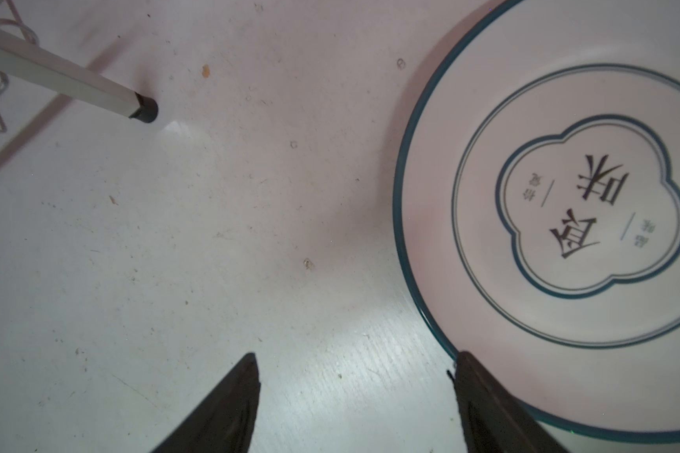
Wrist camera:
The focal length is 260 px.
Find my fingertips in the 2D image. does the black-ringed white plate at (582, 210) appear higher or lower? higher
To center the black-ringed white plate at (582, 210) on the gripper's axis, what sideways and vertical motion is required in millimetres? right 119 mm, up 30 mm
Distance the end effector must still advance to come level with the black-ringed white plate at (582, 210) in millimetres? 59 mm
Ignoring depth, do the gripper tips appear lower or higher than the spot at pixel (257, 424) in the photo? higher
